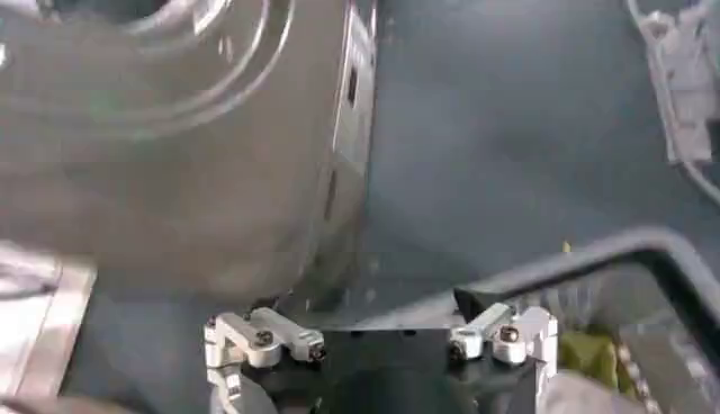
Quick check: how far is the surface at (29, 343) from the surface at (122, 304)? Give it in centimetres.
18.7cm
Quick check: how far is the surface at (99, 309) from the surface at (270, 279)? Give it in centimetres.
69.4cm
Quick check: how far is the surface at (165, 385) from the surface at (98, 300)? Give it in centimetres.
35.1cm
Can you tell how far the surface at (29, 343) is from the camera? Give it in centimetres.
79.5cm
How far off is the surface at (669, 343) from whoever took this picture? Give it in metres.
0.275m
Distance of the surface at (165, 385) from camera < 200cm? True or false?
true
